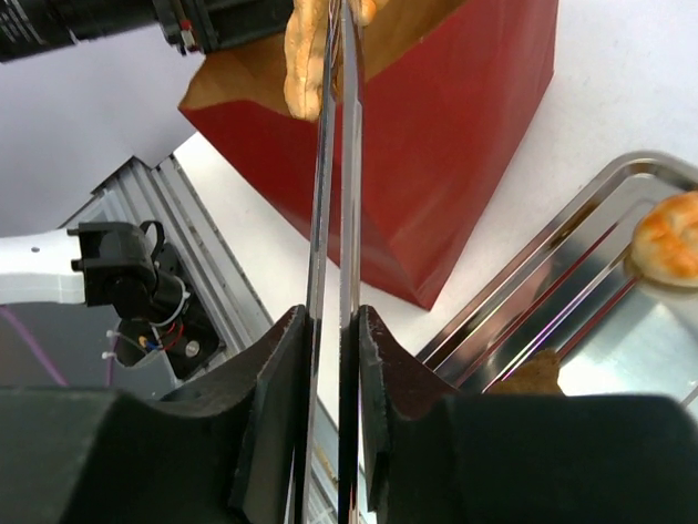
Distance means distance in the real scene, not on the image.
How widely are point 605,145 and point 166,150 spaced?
66.0 cm

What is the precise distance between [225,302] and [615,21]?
56.9 cm

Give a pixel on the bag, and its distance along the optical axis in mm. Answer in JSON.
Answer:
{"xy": [438, 139], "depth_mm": 286}

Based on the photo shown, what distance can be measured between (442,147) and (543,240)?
18.3 centimetres

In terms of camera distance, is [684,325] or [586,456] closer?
[586,456]

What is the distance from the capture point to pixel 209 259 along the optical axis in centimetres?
58.8

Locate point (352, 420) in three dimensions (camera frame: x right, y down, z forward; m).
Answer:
(0.001, 0.043, 0.116)

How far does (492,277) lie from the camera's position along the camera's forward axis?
0.426 m

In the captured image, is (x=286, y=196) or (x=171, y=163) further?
(x=171, y=163)

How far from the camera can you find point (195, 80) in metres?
0.285

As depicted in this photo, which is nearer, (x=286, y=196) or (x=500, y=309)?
(x=286, y=196)

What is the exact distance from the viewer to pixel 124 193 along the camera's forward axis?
715mm

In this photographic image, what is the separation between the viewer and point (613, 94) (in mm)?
460

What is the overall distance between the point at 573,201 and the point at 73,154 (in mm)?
700

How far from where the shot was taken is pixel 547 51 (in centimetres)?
41.4

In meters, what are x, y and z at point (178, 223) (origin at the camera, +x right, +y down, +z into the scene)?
(-0.253, -0.058, 0.647)

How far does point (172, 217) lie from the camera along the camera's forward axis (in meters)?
0.655

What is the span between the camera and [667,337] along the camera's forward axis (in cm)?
35.0
